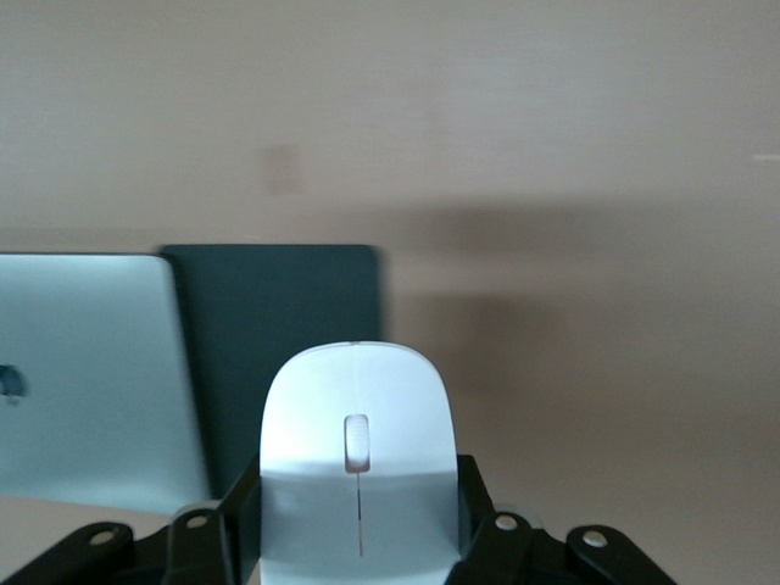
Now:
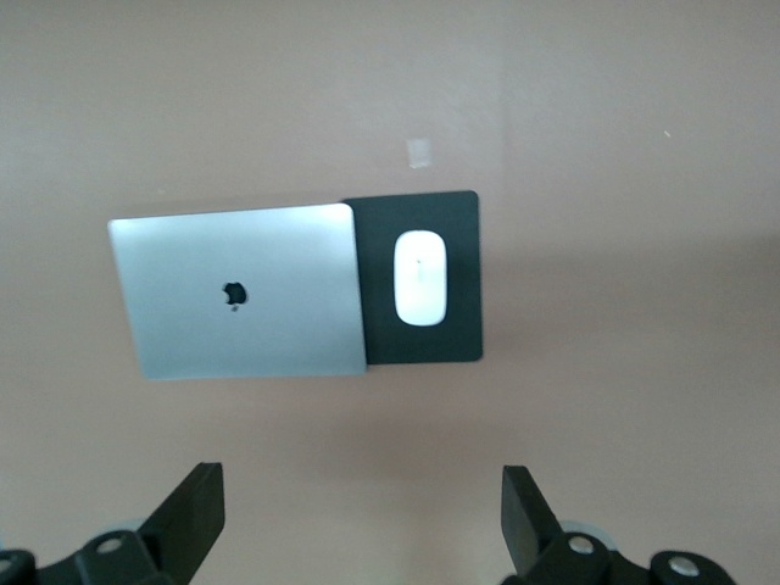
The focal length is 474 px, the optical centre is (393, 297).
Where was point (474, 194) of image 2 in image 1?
[370, 250]
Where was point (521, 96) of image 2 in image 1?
[461, 74]
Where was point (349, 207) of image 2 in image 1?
[166, 263]
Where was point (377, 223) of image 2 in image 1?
[219, 289]
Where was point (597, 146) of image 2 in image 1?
[610, 178]
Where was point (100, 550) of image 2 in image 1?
on the gripper
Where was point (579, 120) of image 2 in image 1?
[576, 123]
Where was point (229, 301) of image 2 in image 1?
[4, 391]
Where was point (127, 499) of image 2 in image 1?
out of view
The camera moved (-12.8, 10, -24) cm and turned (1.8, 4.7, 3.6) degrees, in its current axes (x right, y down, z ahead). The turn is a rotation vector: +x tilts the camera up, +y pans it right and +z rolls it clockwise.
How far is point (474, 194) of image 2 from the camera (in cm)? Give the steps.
Match in image 1: (370, 250)
Lens distortion: small
Without the rotation = (370, 250) rotated by (-1.8, -4.7, -3.6) degrees = (328, 267)
Shift in x = 328 - 474 = -146 px
Pixels from centre = 328 - 393 = -65 px
Depth = (focal length · move right - pixels from centre · move ahead) / shift = (474 · (-12.8) - (-65) · (-24)) / (-146) = (-6067.2 - 1560) / (-146) = -7627.2 / (-146) = 52.2 cm
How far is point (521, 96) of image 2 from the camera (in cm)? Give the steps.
Match in image 1: (461, 74)
Lens distortion: small
Without the rotation = (461, 74) rotated by (-1.8, -4.7, -3.6) degrees = (408, 91)
Shift in x = 408 - 521 = -113 px
Pixels from centre = 408 - 393 = 15 px
Depth = (focal length · move right - pixels from centre · move ahead) / shift = (474 · (-12.8) - 15 · (-24)) / (-113) = (-6067.2 - (-360)) / (-113) = -5707.2 / (-113) = 50.5 cm
